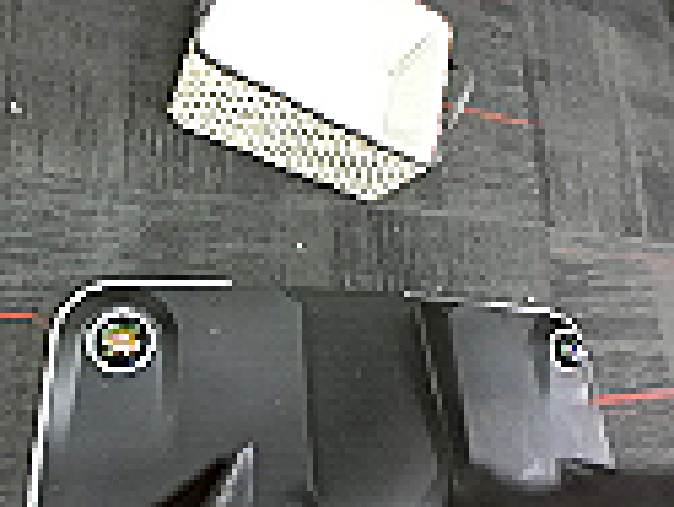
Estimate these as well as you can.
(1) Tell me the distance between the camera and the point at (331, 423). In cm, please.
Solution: 51.1 cm
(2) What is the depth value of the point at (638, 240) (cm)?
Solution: 125.0 cm
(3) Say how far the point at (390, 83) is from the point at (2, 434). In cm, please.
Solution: 84.0 cm
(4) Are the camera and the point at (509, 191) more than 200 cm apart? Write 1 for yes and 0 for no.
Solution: 0
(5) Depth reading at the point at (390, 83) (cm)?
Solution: 94.2 cm
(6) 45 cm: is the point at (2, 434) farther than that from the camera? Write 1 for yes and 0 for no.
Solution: 1
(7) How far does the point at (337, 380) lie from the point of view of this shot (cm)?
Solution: 53.3 cm
